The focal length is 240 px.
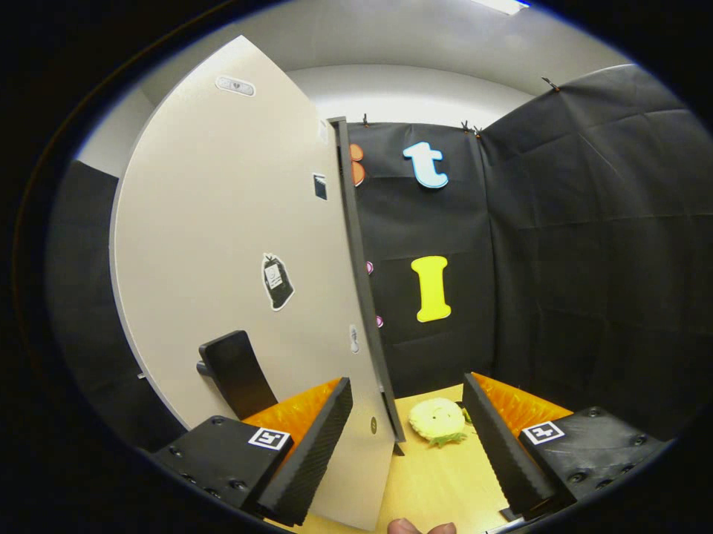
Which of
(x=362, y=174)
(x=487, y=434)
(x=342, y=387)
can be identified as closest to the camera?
(x=487, y=434)

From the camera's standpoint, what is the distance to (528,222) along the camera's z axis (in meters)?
0.725

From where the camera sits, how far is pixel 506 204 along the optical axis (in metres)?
0.823

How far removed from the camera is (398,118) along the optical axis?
0.910 metres

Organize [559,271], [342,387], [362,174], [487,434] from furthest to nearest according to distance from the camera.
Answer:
[362,174], [559,271], [342,387], [487,434]

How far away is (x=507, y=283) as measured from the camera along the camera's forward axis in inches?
34.22

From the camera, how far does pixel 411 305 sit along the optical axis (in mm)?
916

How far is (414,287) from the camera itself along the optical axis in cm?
91.7

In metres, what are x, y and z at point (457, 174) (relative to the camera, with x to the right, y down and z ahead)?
(0.412, -0.465, 0.913)

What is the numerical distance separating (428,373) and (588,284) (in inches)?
29.86

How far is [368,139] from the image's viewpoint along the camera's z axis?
2.920 ft

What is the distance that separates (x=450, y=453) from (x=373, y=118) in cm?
142.3

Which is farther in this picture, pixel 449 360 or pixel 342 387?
pixel 449 360

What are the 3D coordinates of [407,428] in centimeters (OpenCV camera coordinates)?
(12.5, 55.8, 56.8)

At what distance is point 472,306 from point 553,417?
0.972 meters

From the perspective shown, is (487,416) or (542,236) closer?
(487,416)

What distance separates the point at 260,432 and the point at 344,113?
120.6 cm

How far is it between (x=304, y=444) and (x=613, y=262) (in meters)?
0.802

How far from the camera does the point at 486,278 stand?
0.930 m

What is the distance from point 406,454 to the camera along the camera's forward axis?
1.487ft

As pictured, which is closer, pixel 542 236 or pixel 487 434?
pixel 487 434

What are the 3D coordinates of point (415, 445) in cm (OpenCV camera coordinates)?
(13.0, 56.4, 48.1)

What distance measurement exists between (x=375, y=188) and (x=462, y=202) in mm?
370
